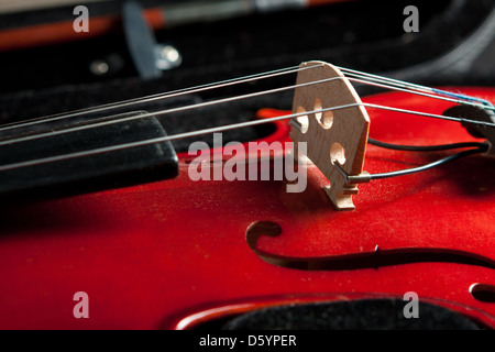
- I'd like the distance from the camera to the violin bridge.
[1] 17.2 centimeters
[2] 25.2 centimeters
- [1] 17.2 centimeters
